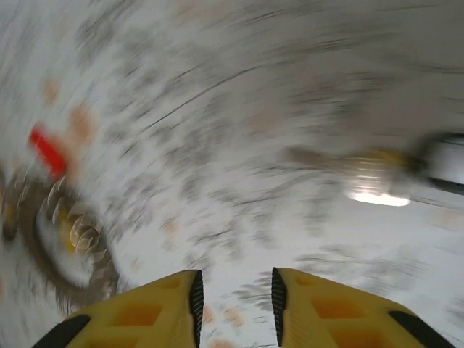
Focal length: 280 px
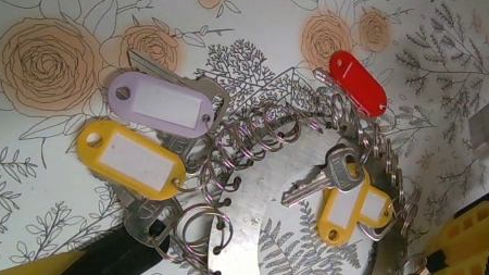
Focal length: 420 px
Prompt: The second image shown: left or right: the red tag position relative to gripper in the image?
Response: Right.

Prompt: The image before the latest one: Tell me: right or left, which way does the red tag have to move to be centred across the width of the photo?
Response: Right.

